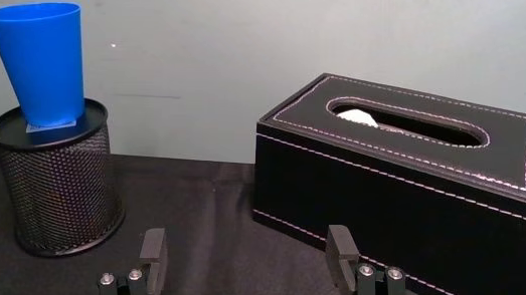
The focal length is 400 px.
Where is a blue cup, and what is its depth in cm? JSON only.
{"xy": [38, 36], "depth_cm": 25.4}
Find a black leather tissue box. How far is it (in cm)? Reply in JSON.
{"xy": [431, 188], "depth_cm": 22.9}
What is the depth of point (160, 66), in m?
0.67
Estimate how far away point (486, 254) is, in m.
0.23
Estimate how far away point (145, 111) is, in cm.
71.2
